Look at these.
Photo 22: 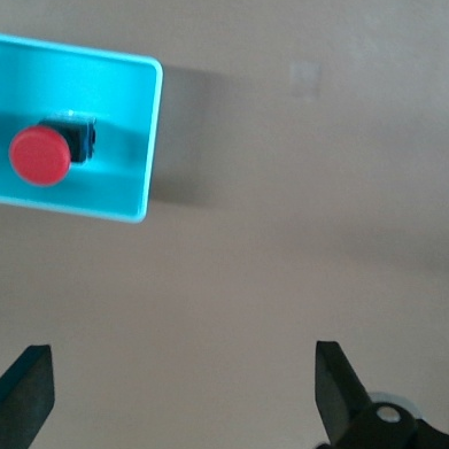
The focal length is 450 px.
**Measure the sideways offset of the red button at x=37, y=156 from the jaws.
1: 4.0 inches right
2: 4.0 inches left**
2

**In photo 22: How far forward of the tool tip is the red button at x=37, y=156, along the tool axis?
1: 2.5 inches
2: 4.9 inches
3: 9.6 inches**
2

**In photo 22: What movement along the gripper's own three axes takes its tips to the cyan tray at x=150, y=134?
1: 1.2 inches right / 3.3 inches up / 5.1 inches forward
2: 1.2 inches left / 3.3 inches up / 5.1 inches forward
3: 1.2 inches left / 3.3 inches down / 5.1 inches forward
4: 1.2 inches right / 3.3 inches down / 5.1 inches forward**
2

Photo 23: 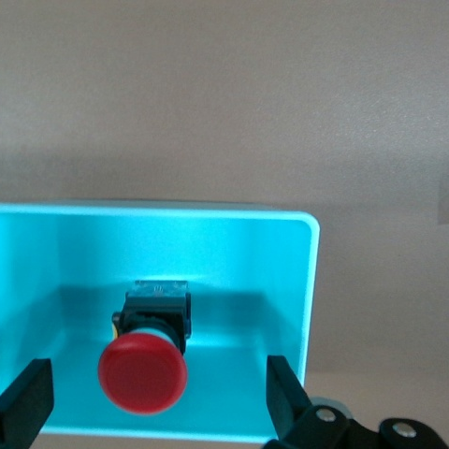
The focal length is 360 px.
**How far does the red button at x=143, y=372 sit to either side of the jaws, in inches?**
0.3 inches left

